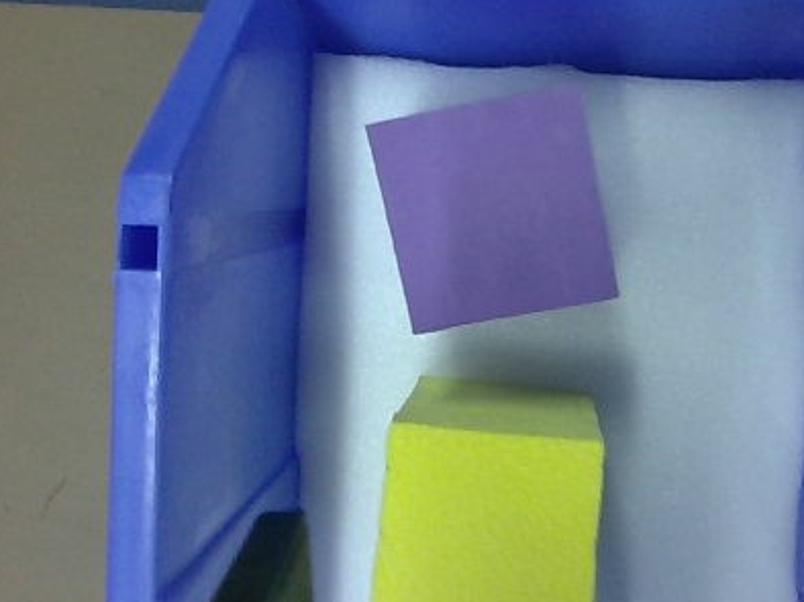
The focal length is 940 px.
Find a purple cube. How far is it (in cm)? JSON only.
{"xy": [494, 213], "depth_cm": 27.3}
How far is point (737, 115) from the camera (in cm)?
31.2
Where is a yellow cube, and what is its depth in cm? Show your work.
Position in the image: (486, 549)
Opposite edges: (382, 508), (595, 531)
Span in the image = √((595 - 382)² + (531 - 508)²) = 214 px
Physical span ≈ 5.7 cm
Depth = focal length · physical span / span in the image = 940 · 5.7 / 214 = 25.0 cm
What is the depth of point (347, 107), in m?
0.315
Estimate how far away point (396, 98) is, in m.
0.315
